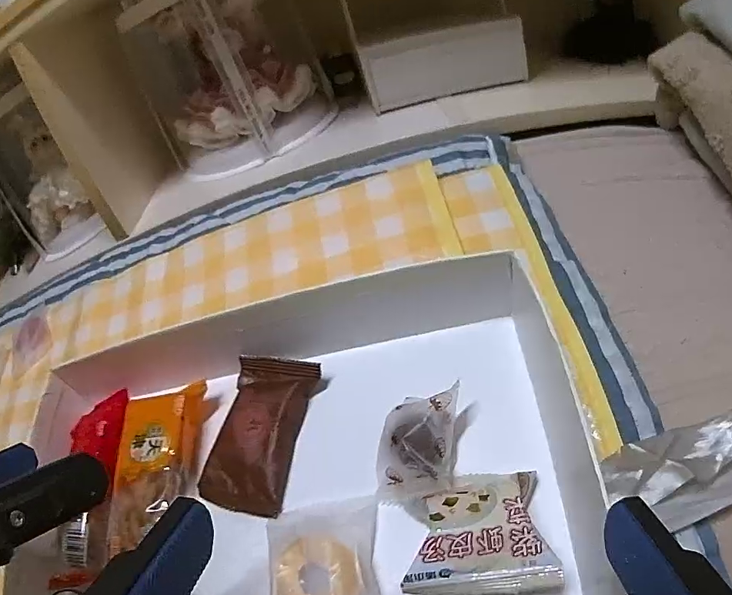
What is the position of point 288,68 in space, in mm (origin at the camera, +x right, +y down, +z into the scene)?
(-83, -237, 446)

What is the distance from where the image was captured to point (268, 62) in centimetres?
42.6

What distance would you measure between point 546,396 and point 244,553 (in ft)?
0.54

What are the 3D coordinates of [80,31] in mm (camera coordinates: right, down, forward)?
(-300, -287, 372)

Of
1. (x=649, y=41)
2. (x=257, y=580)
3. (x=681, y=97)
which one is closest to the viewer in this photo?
(x=257, y=580)

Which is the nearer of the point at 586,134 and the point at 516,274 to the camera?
the point at 516,274

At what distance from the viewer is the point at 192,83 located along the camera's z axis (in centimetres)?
46.9

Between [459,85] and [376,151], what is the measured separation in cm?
13.2

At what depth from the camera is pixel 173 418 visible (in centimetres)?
24.2

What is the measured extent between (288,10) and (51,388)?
41.3 centimetres

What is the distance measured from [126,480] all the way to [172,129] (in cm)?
39.8

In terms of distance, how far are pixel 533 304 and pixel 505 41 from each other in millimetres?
346

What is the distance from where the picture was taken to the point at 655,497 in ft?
0.55

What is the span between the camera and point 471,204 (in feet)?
1.03

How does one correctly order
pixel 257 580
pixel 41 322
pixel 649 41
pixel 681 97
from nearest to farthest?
pixel 257 580
pixel 681 97
pixel 41 322
pixel 649 41

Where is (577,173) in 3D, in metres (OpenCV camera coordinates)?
(0.169, -0.106, 0.350)

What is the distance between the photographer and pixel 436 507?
17.4cm

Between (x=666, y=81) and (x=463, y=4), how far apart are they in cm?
23.6

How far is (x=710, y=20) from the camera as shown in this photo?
10.73 inches

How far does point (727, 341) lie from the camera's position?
223 millimetres

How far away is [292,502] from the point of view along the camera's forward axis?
0.705ft

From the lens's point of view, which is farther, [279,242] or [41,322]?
[41,322]

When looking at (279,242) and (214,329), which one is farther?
(279,242)
